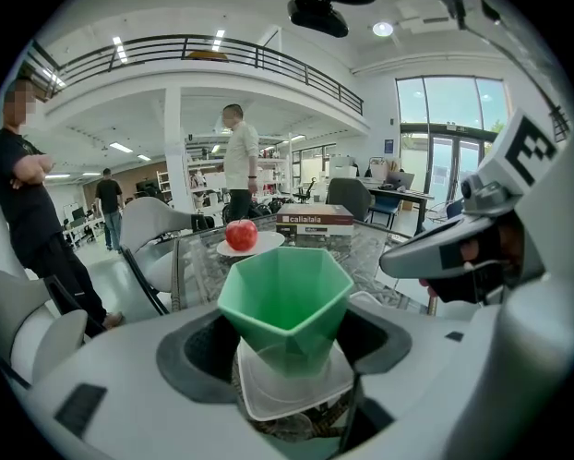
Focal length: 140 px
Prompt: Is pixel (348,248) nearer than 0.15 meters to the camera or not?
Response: Nope.

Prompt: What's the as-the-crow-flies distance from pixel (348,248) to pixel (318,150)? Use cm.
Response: 590.9 centimeters.

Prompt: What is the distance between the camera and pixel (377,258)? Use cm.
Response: 31.5 centimeters.

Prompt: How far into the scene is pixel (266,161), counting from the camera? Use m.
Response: 2.386 meters.

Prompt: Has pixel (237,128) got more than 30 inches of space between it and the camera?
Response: Yep.

